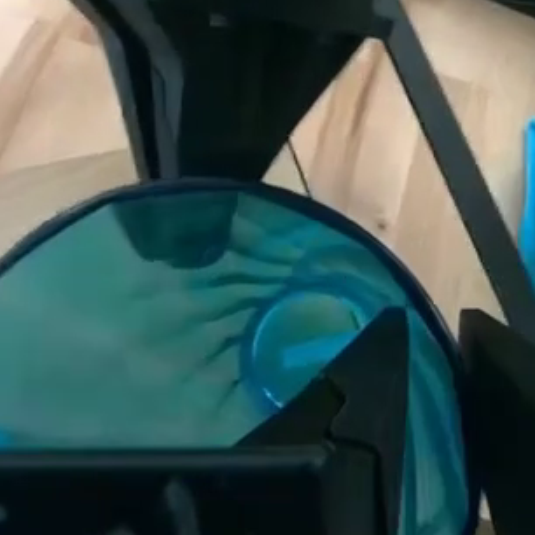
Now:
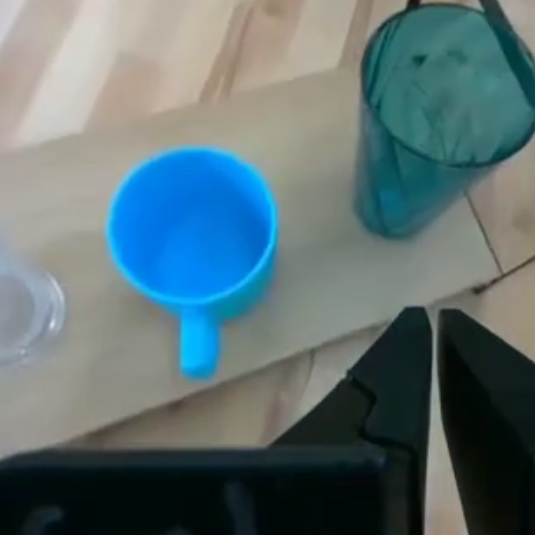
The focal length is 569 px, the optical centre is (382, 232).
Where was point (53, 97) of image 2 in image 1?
out of view
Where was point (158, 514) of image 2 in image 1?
on the gripper
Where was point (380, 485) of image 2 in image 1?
on the gripper
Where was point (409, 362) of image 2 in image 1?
on the gripper
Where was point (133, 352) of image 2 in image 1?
out of view
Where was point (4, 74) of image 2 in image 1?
out of view
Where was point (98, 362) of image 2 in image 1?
out of view
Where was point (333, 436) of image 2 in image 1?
on the gripper
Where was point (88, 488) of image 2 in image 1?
on the gripper
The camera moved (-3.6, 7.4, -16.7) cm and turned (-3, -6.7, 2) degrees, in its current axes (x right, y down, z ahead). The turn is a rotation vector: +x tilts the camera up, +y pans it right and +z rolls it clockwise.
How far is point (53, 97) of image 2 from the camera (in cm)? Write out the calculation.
Same point in image 1: out of view, so can't triangulate
Depth by eye ≈ 44.5 cm
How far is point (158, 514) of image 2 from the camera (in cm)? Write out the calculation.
Same point in image 1: it moves with the camera, so can't triangulate
Depth by eye ≈ 3.6 cm
